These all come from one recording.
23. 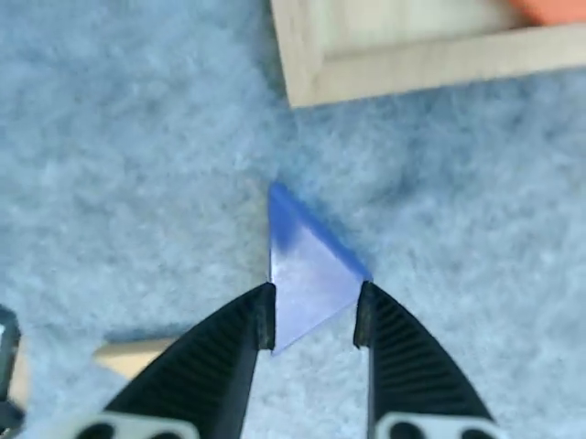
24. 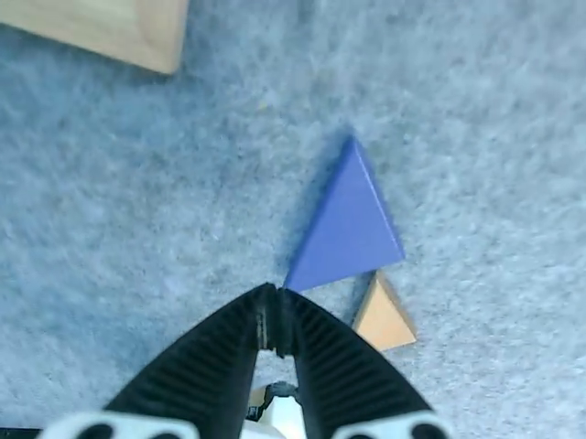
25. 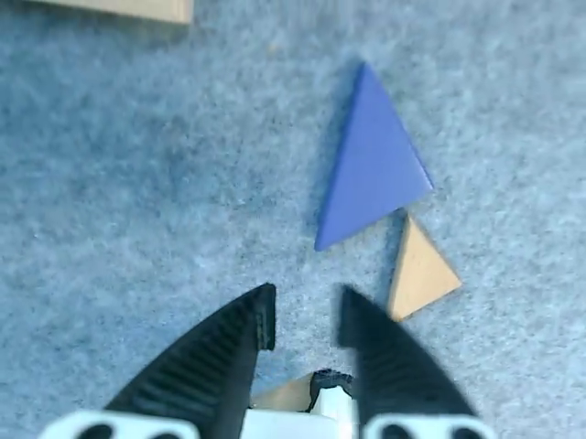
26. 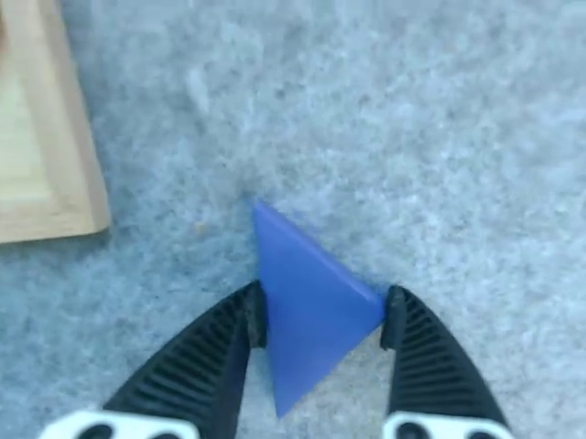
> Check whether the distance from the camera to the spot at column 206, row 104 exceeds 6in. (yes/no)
No.
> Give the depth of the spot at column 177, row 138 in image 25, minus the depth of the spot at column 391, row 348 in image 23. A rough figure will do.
2in.
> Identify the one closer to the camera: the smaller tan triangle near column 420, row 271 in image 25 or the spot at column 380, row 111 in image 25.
The spot at column 380, row 111 in image 25.
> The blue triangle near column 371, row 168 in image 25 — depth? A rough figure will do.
About 5in.
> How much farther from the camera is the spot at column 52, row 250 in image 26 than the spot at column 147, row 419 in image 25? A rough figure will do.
2in.
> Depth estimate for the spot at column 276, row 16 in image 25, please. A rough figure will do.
About 5in.
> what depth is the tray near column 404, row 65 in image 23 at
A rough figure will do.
About 4in.
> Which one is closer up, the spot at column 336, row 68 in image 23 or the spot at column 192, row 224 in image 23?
The spot at column 336, row 68 in image 23.
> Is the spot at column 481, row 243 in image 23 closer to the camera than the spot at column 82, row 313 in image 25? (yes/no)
Yes.
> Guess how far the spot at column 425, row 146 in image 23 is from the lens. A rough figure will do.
About 5in.
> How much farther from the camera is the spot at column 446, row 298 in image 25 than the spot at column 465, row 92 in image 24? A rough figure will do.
2in.
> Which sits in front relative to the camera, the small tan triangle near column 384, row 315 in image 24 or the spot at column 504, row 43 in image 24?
The spot at column 504, row 43 in image 24.
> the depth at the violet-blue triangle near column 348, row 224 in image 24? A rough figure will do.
About 5in.
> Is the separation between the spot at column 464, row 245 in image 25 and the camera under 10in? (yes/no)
Yes.
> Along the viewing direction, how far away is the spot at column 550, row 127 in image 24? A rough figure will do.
About 5in.
